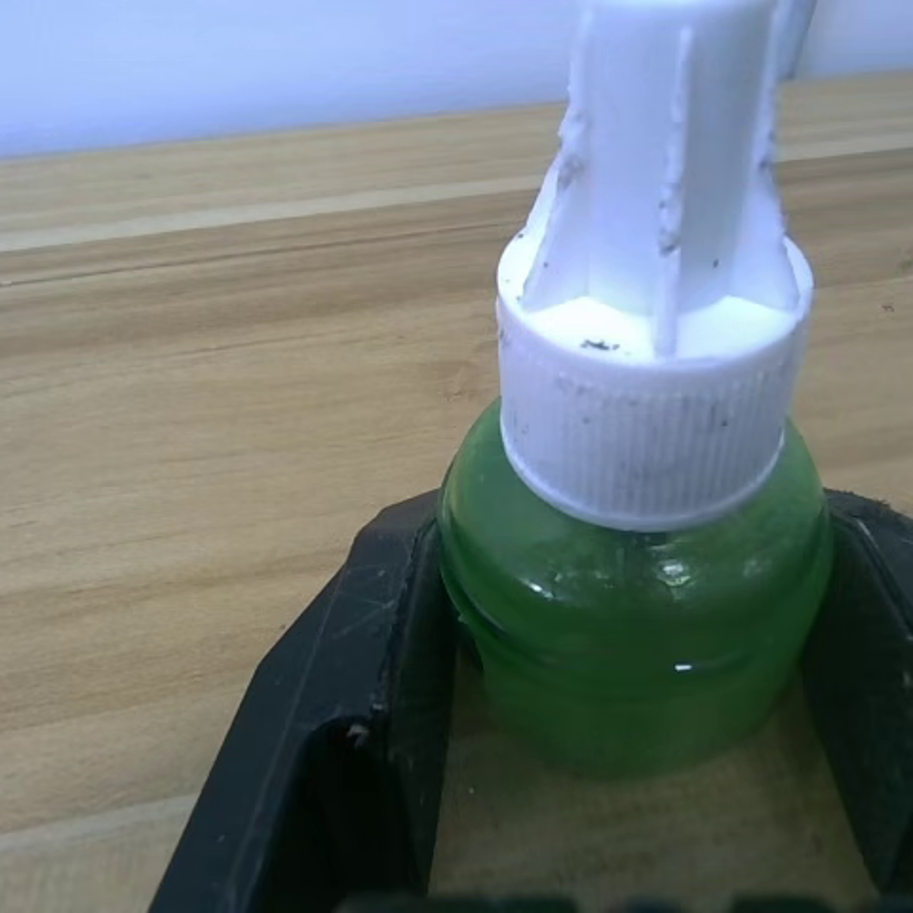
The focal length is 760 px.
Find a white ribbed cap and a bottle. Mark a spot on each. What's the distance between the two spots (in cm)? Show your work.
White ribbed cap: pixel (655, 303), depth ≈ 5.7 cm
Bottle: pixel (632, 522), depth ≈ 6.2 cm
Gap in the image plane ≈ 1.7 cm
Depth gap = 6.2 − 5.7 = 0.5 cm
Total distance = √(gap in the image plane² + depth gap²) = √(1.7² + 0.5²) = 1.8 cm
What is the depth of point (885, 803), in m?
0.07
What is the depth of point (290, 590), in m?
0.10
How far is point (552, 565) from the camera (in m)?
0.07
